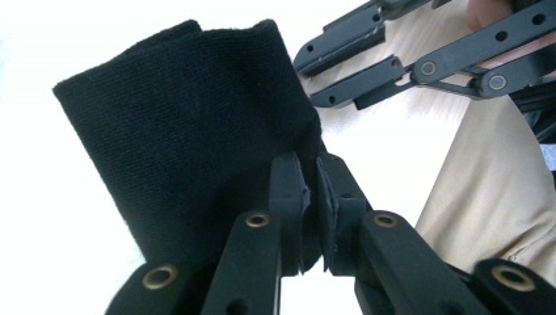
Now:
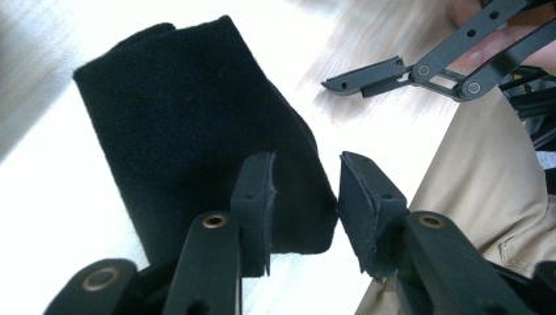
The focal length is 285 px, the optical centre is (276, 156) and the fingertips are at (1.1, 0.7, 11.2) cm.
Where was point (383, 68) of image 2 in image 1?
[377, 73]
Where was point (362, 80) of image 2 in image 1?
[353, 90]
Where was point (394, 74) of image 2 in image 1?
[391, 77]
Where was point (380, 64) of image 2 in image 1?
[372, 68]
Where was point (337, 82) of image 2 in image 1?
[323, 96]
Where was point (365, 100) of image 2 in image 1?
[360, 112]
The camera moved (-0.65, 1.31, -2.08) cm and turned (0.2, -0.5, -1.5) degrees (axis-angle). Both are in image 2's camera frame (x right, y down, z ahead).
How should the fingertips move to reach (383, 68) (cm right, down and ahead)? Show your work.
In image 1: (377, 73)
Lens distortion: small
With the camera's turn undone = (377, 73) rotated by (-0.2, 0.5, 1.5) degrees = (382, 77)
Shift in y = 77 - 68 = 9 px, too small to triangulate
Estimated depth: about 13.7 cm
Right of the camera = (x - centre x) * depth / focal length = (383 - 276) * 13.7 / 285 = 5.1 cm
Down from the camera = (y - centre y) * depth / focal length = (68 - 156) * 13.7 / 285 = -4.2 cm
Offset = (right, down, depth) - fingertips = (5.1, -4.2, 13.7) - (1.1, 0.7, 11.2) = (4.0, -4.9, 2.5) cm
If I closed now, would that point be between the fingertips? no
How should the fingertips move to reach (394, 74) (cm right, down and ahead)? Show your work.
In image 1: (391, 77)
Lens distortion: small
With the camera's turn undone = (391, 77) rotated by (-0.2, 0.5, 1.5) degrees = (396, 81)
Shift in y = 81 - 74 = 7 px, too small to triangulate
Estimated depth: about 13.8 cm
Right of the camera = (x - centre x) * depth / focal length = (394 - 276) * 13.8 / 285 = 5.7 cm
Down from the camera = (y - centre y) * depth / focal length = (74 - 156) * 13.8 / 285 = -4.0 cm
Offset = (right, down, depth) - fingertips = (5.7, -4.0, 13.8) - (1.1, 0.7, 11.2) = (4.6, -4.7, 2.6) cm
If I closed now, would that point be between the fingertips? no
